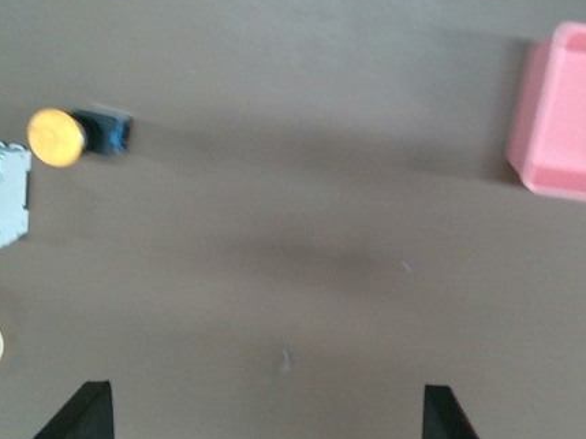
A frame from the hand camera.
how wide would u say the yellow cap at pixel (56, 138) is
1) 4.2 centimeters
2) 2.1 centimeters
-> 1
